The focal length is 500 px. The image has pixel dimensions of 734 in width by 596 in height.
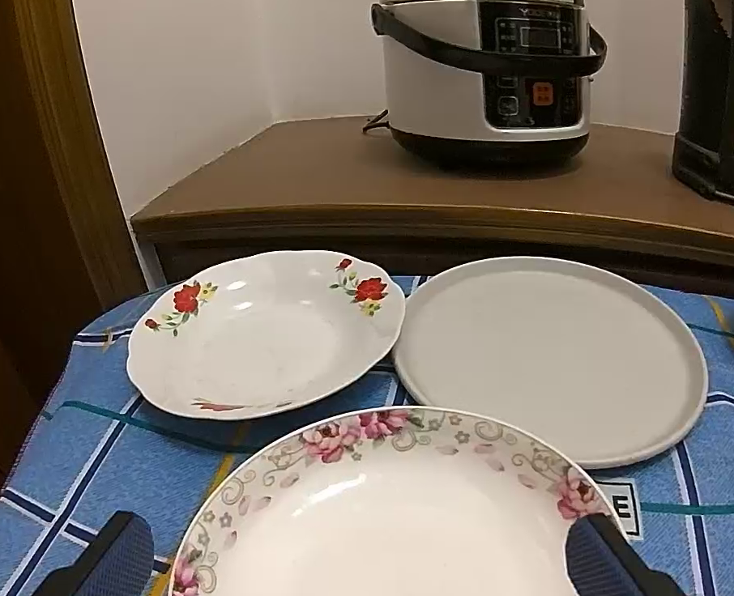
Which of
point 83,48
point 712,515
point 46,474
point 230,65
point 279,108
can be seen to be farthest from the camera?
point 279,108

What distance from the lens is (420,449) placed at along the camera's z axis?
22.1 centimetres

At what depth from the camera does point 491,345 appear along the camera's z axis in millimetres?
300

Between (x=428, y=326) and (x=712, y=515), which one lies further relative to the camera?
(x=428, y=326)

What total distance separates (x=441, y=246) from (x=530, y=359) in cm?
14.9

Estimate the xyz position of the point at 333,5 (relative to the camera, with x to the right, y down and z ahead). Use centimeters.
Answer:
(-4.8, -45.4, 66.8)

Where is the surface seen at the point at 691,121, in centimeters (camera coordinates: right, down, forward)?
(32.7, -19.3, 40.8)

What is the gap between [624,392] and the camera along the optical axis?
256 mm

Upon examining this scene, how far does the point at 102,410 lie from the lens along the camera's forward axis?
0.278 m

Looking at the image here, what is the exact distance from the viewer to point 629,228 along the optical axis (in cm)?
35.8

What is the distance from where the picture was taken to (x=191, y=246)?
0.466 meters

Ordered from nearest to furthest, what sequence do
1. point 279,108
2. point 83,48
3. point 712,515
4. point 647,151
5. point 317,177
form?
point 712,515
point 83,48
point 317,177
point 647,151
point 279,108

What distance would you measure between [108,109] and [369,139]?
314 millimetres

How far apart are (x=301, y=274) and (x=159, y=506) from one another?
0.656ft

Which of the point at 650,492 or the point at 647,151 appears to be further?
the point at 647,151

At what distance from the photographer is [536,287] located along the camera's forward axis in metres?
0.355

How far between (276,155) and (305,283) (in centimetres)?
27.9

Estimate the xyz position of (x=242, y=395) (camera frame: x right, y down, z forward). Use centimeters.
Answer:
(-7.2, 5.6, 27.9)

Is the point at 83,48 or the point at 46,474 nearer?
the point at 46,474

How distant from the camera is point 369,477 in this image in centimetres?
21.7

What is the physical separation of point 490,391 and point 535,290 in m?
0.116

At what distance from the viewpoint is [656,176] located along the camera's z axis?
0.459 m

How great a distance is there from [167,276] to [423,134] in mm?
296
